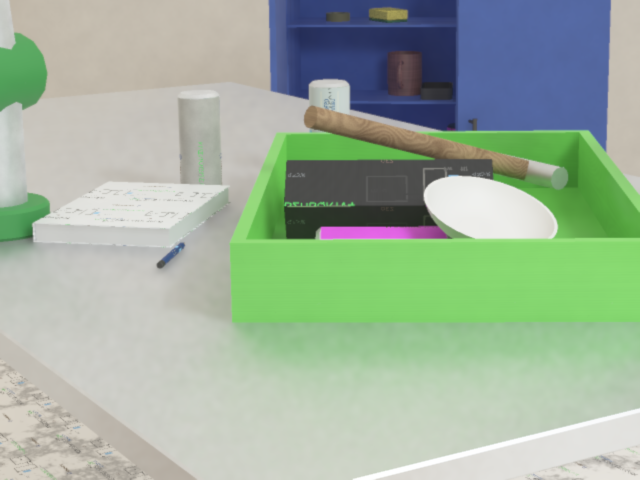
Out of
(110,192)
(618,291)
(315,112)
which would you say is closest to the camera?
(618,291)

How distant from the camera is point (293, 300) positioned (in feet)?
4.484

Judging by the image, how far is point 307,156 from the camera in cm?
193.1

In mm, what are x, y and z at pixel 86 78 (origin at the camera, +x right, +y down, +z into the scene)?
(-830, -574, 5332)

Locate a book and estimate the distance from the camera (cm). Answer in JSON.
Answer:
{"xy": [133, 214], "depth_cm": 172.1}

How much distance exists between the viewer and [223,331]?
1348 mm

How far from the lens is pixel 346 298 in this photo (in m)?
1.364

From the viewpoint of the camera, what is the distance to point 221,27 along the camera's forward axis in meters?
5.219

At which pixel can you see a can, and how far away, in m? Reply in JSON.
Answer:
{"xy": [200, 137], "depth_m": 1.876}

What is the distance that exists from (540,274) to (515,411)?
0.241m

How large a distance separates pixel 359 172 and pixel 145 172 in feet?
1.859

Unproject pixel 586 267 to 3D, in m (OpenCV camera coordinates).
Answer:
(0.239, 0.025, 1.348)

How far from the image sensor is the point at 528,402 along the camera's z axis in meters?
1.155

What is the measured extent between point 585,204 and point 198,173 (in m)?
0.481

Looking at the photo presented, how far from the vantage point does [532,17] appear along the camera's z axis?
3.412 m

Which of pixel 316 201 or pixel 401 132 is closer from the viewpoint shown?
pixel 316 201

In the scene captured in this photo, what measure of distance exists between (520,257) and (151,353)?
13.39 inches

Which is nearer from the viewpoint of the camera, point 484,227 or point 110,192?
point 484,227

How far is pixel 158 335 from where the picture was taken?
133.9 centimetres
